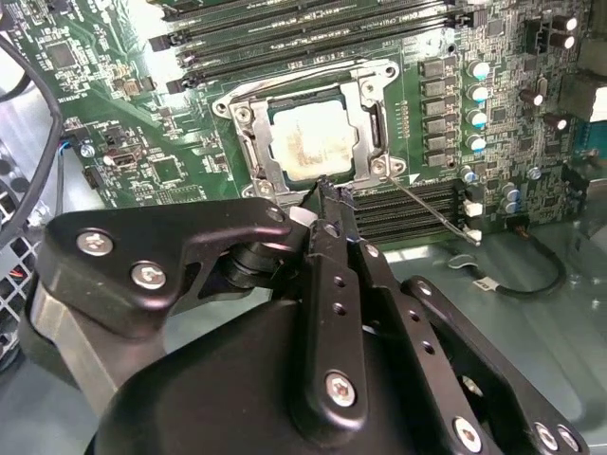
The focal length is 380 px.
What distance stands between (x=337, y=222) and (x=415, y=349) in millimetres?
61

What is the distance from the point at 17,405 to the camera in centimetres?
21.8

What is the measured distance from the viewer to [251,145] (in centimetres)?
21.5

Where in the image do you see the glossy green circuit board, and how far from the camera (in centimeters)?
[143,142], 22.2 centimeters

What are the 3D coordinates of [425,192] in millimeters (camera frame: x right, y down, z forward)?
(77, -21, 234)

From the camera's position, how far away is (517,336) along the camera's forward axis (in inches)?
7.50

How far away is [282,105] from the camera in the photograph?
8.01 inches

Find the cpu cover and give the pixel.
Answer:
(372, 118)

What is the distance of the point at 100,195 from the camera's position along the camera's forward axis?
242mm

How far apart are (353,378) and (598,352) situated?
0.555 ft

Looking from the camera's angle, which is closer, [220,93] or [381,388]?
[381,388]

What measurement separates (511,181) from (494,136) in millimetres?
35

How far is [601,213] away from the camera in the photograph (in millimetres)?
213

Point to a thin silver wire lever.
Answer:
[432, 209]

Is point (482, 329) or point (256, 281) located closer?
point (256, 281)

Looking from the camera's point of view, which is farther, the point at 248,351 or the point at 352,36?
the point at 352,36

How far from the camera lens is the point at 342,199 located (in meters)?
0.15

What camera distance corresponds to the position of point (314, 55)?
19.3 centimetres

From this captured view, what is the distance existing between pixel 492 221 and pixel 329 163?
119 mm

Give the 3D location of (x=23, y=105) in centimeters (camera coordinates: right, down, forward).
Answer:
(-16.7, -7.2, 22.3)
